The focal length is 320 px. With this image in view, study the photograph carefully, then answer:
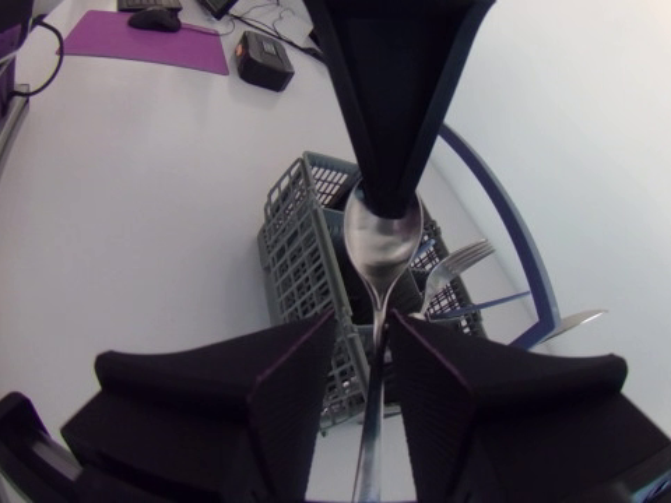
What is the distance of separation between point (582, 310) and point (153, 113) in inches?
34.35

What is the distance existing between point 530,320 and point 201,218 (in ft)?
2.227

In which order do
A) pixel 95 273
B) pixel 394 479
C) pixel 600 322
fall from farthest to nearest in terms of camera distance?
pixel 600 322, pixel 394 479, pixel 95 273

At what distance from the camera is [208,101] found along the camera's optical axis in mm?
434

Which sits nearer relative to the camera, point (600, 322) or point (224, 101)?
point (224, 101)

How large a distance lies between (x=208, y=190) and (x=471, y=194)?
634 mm

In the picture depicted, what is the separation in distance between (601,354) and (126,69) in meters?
1.070

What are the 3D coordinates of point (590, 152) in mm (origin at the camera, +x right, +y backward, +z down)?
(549, -500, -210)

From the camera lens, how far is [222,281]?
0.291 meters

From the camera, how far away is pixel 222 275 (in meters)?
0.294

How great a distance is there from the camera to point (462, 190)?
0.760 m

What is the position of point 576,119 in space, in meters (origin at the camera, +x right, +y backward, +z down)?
(0.532, -0.512, -0.292)

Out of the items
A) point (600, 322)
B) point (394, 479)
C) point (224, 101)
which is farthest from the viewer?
point (600, 322)

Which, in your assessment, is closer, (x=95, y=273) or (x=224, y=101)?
(x=95, y=273)

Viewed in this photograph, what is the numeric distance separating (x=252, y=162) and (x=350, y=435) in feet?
1.150

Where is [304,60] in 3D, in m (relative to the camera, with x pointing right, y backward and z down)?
(-0.098, -0.764, -0.524)

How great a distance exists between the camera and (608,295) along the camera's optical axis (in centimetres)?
48.9

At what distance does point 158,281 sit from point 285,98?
1.518ft

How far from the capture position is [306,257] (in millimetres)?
241

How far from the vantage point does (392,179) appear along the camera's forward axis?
9.3 centimetres

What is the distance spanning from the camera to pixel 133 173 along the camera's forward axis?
0.957 feet

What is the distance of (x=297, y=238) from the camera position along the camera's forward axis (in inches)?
10.13

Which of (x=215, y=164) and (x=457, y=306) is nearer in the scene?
(x=457, y=306)
